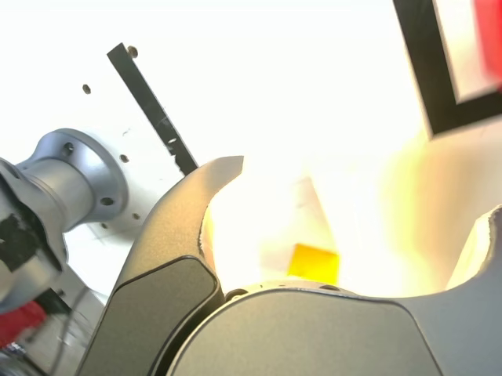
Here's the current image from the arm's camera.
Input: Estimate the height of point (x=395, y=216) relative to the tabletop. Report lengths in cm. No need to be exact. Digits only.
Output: 0
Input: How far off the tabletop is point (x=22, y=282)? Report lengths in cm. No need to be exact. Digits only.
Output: 11
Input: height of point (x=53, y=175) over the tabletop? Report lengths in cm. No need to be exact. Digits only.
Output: 4
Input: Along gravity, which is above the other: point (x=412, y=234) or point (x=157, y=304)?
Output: point (x=157, y=304)
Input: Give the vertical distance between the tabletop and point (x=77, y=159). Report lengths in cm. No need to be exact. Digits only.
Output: 2
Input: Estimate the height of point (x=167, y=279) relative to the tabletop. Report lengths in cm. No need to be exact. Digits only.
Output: 17
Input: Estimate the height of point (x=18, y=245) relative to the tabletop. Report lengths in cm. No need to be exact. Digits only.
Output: 10
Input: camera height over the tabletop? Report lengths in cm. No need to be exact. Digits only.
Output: 20
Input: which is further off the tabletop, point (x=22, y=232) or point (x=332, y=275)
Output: point (x=22, y=232)
